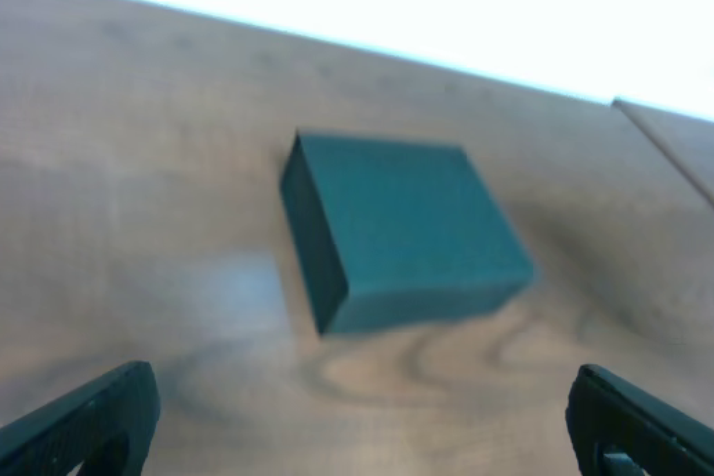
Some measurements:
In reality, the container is 21.2 cm wide.
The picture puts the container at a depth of 39.9 cm.
